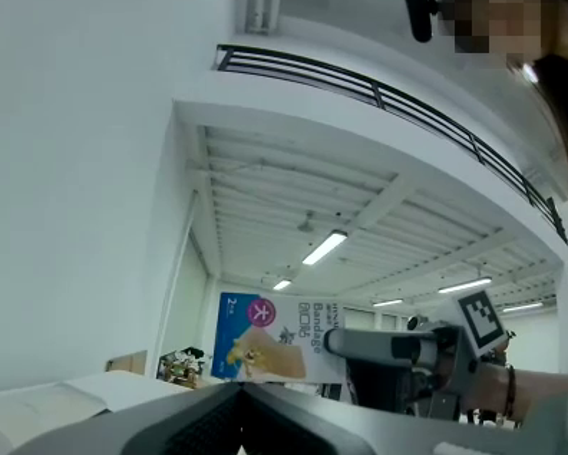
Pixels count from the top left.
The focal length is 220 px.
distance from camera to pixel [40, 246]? 44 centimeters
Find out if pixel [167, 375] is farther than 90 centimeters from the camera Yep
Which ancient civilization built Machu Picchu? The Inca
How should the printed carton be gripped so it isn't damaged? Hold it gently by its sides so the thin card doesn't get crushed.
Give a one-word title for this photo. Workshop
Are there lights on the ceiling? Yes, several long lights.
What's the distance to the bandage box @ [276, 338] from the camera position? 18 centimeters
